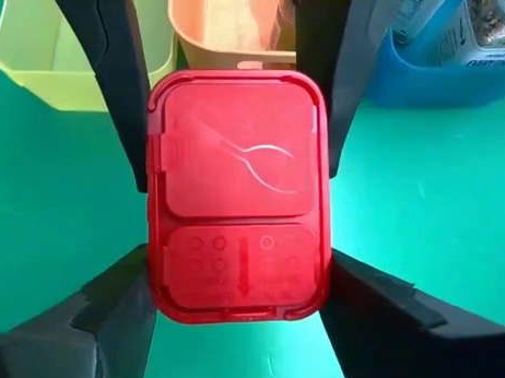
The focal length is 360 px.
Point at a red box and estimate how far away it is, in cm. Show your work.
Pixel: (237, 164)
Edge pixels: (236, 71), (241, 320)
Apparent span = √((241 − 236)² + (320 − 71)²) = 249 px
Physical span ≈ 6.4 cm
Distance = focal length × physical span ÷ apparent span = 360 × 6.4 ÷ 249 = 9.3 cm
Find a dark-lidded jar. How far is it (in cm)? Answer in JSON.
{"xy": [495, 32], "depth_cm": 21.6}
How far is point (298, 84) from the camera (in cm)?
9.2
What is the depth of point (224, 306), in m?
0.090
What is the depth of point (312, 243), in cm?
9.0
